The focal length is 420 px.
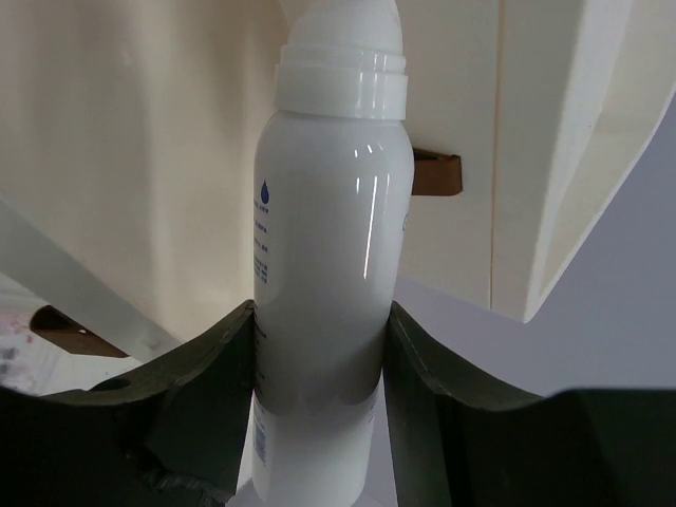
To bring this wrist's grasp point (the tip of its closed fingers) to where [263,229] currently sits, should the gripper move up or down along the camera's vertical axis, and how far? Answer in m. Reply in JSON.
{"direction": "up", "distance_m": 0.025}

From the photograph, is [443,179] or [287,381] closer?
[287,381]

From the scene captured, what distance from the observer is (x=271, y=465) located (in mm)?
135

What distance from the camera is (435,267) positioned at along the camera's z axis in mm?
241

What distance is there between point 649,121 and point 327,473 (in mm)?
301

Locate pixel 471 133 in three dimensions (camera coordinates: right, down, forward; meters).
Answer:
(0.047, -0.044, 0.145)

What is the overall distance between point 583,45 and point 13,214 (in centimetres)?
15.3

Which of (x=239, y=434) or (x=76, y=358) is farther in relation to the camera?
(x=76, y=358)

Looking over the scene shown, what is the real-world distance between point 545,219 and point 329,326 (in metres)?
0.102

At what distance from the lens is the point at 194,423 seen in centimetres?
7.8

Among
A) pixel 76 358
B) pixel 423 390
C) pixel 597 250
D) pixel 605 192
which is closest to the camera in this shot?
pixel 423 390

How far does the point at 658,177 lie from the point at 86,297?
0.374m

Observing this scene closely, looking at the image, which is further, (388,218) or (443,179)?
(443,179)

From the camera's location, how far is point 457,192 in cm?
16.7

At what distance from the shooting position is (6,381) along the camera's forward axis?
25.2cm

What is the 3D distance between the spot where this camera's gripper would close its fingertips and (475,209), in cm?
7.9

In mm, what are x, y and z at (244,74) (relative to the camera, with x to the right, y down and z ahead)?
(-46, -90, 201)

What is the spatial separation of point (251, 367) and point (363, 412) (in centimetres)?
3.8

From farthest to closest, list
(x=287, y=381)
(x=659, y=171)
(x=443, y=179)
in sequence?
1. (x=659, y=171)
2. (x=443, y=179)
3. (x=287, y=381)

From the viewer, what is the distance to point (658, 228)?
317 mm

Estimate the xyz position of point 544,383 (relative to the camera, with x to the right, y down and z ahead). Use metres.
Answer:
(0.205, 0.124, 0.409)

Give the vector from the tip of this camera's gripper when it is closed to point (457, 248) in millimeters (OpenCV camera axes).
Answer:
(67, -22, 60)

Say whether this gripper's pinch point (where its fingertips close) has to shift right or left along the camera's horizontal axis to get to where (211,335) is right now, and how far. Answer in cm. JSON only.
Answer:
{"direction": "left", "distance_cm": 2.6}

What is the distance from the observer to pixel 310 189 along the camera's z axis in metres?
0.099

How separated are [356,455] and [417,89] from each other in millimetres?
127

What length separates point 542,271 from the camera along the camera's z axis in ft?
0.667

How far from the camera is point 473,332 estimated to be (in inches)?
17.24
